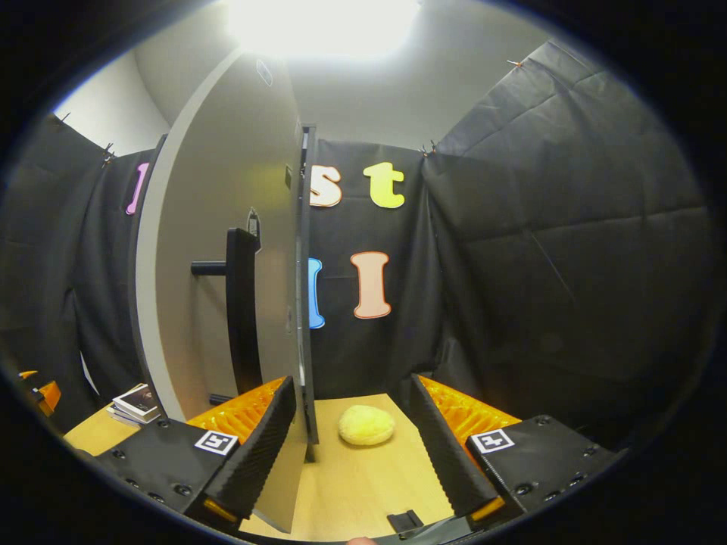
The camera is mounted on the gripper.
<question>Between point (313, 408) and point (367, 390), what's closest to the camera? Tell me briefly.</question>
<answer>It looks like point (313, 408) is nearer.</answer>
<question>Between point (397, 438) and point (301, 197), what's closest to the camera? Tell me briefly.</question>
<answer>It looks like point (301, 197) is nearer.</answer>
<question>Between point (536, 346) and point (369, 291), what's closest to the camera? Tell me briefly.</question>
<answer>It looks like point (536, 346) is nearer.</answer>
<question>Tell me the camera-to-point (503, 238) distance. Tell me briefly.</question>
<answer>Around 25.9 inches.</answer>
